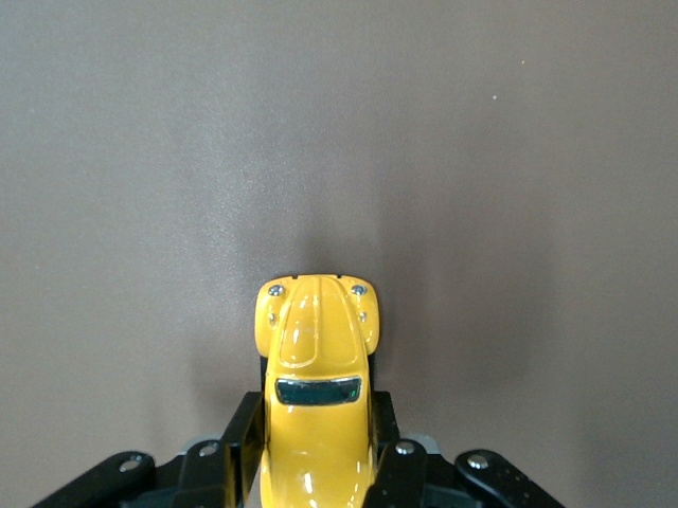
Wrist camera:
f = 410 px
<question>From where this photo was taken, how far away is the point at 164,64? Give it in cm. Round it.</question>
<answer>16 centimeters</answer>
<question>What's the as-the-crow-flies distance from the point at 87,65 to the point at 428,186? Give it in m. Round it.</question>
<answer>0.14 meters</answer>
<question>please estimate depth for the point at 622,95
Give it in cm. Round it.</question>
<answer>17 centimeters</answer>
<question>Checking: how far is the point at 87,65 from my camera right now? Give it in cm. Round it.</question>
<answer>16 centimeters</answer>
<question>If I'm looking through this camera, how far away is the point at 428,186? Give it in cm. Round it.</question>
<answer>17 centimeters</answer>
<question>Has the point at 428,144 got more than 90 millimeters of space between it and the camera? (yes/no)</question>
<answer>yes</answer>
